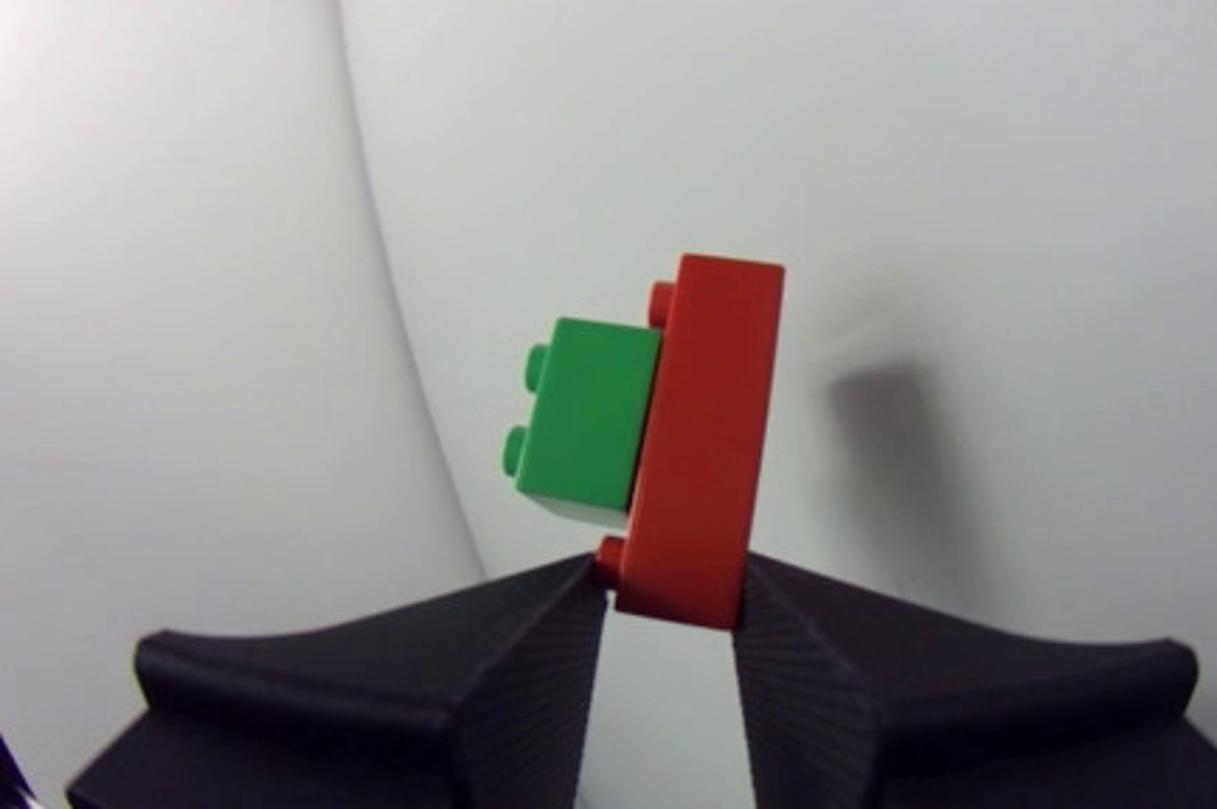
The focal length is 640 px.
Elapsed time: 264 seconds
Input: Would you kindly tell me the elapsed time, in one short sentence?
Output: The elapsed time is 264 seconds.
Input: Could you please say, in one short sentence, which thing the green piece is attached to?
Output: The green piece is attached to the studded side of the red brick.
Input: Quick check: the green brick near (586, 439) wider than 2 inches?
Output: nope
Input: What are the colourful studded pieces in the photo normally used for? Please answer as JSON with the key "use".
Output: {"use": "building things by joining pieces together as a toy"}
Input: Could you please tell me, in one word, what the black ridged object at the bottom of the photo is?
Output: Gripper
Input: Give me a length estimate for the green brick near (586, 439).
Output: 1.3 inches
